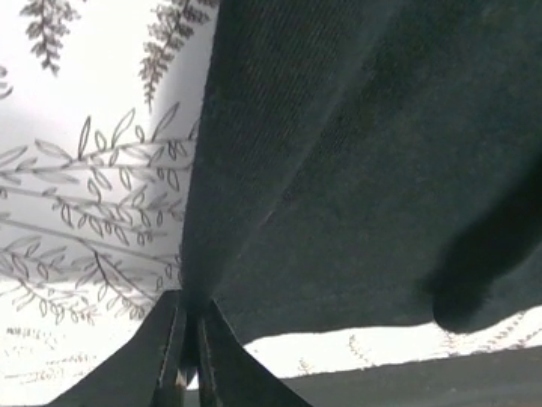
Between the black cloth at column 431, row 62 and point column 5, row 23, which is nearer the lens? point column 5, row 23
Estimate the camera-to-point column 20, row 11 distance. 8.5cm
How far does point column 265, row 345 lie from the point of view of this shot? 19.5cm
